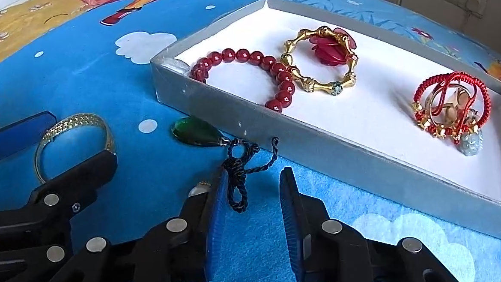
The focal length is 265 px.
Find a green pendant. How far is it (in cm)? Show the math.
Location: (195, 131)
Edges: (196, 146), (205, 121)
Apparent span = sqrt((205 - 196)^2 + (146 - 121)^2) = 27 px
Actual span ≈ 1.6 cm
Depth = focal length * actual span / apparent span = 265 * 1.6 / 27 = 15.7 cm
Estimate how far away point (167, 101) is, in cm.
17.0
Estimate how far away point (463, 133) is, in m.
0.148
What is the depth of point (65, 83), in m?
0.190
